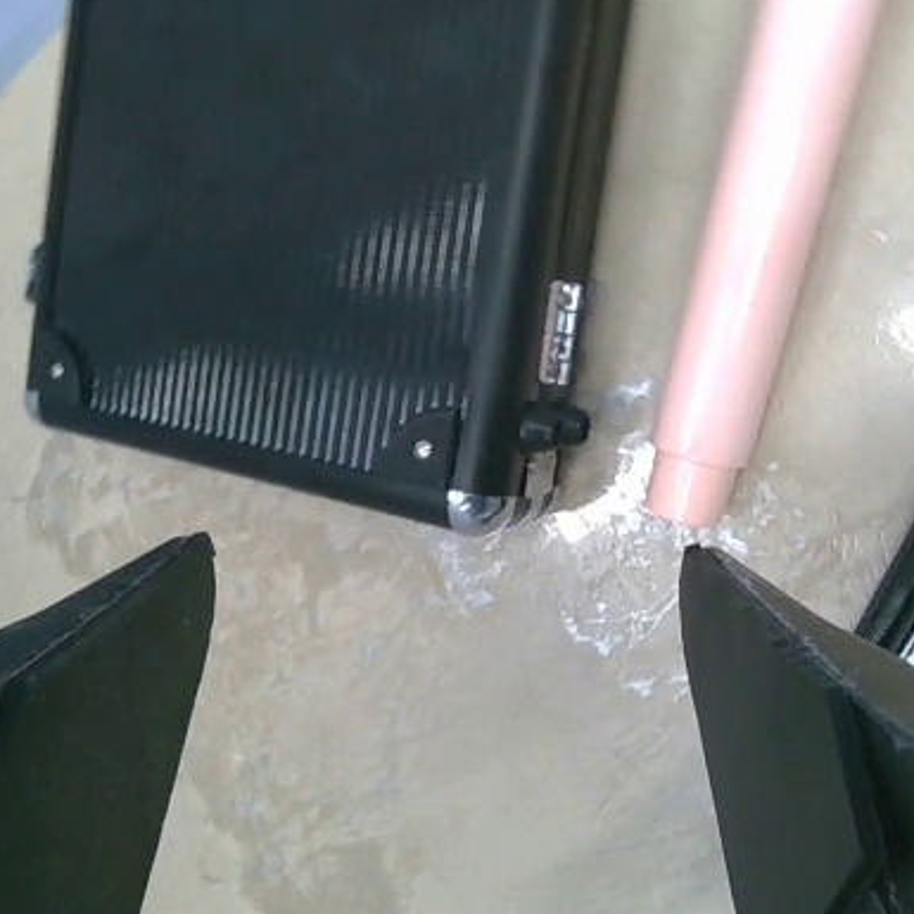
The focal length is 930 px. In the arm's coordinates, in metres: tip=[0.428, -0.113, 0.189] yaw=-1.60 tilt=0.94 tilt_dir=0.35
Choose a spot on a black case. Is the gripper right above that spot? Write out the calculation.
Black case: pixel (343, 58)
Going straight down, the gripper lands at: (685, 495)
Gap right in the picture ≈ -0.098 m
Gap up in the picture ≈ 0.136 m
Picture right, in the arm's axes = (cos(yaw), sin(yaw)) = (cos(-1.60), sin(-1.60)) = (-0.029, -1.000)
Picture up, in the arm's axes = (-sin(yaw), cos(yaw)) = (1.000, -0.029)
Move = gap right × picture right + gap up × picture up = -0.098 × (-0.029, -1.000) + 0.136 × (1.000, -0.029) = (0.139, 0.094) m
Target = tip + move = (0.428, -0.113) + (0.139, 0.094) = (0.567, -0.019) m
Distance to move = √(0.139² + 0.094²) = 0.168 m
Lined up (within 0.02 m)? 0.168 ≥ 0.02, so no
